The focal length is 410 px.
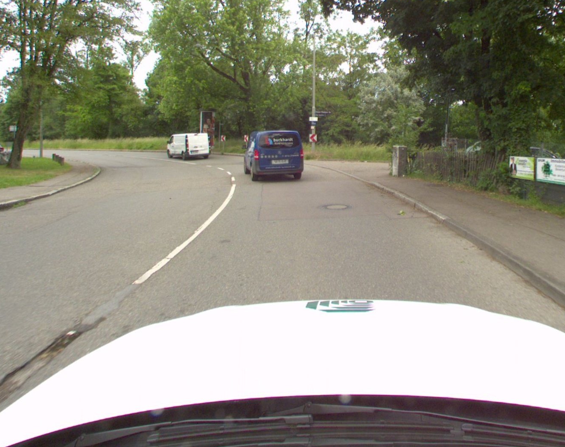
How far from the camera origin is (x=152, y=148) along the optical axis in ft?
153

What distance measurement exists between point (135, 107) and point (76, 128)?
9736 mm

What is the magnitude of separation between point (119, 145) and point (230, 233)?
47670 mm

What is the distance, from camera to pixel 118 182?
18.1 metres

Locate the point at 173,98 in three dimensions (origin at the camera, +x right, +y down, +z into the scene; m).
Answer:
(-9.49, -10.95, 36.66)

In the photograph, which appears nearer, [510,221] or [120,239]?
[510,221]

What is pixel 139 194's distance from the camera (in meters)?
13.4

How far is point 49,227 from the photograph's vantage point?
855cm

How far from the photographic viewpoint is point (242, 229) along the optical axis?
7246 millimetres

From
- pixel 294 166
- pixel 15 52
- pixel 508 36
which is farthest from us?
pixel 15 52

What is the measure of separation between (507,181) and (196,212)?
23.9 feet

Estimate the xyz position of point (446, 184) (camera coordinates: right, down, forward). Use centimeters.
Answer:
(452, -101, 1095)

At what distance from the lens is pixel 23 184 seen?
54.3ft

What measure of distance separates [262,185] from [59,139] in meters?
63.3

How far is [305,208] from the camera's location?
9.10m

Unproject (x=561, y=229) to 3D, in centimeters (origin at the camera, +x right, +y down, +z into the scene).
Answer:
(400, 11, 560)

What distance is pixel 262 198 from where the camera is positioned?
1074 centimetres

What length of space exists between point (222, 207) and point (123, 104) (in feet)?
182

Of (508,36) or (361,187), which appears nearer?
(508,36)

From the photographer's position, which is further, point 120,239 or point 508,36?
point 508,36

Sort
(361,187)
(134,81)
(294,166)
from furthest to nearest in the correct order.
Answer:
(134,81), (294,166), (361,187)

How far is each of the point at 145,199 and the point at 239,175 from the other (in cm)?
613

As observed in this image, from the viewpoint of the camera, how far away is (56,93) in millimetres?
25097
